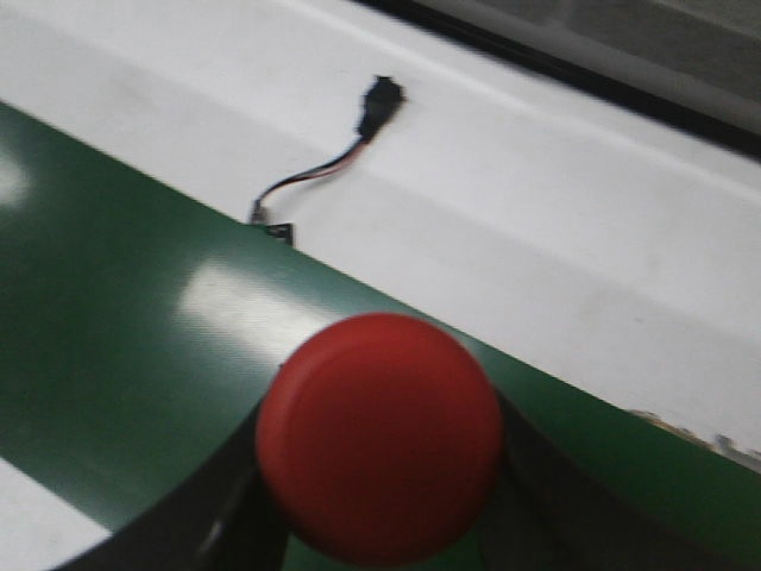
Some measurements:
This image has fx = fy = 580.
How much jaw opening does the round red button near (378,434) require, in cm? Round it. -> approximately 4 centimetres
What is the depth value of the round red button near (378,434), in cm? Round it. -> approximately 8 centimetres
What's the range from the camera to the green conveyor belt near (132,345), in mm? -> approximately 279 millimetres
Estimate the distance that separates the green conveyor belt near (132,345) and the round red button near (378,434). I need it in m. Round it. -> approximately 0.23 metres
